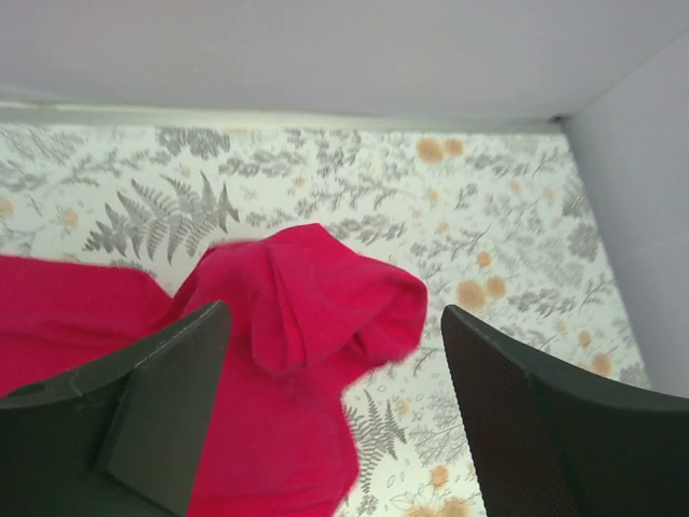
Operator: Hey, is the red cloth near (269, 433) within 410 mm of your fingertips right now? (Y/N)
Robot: Y
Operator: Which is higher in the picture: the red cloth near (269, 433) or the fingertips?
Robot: the fingertips
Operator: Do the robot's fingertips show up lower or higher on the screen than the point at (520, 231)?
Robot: lower
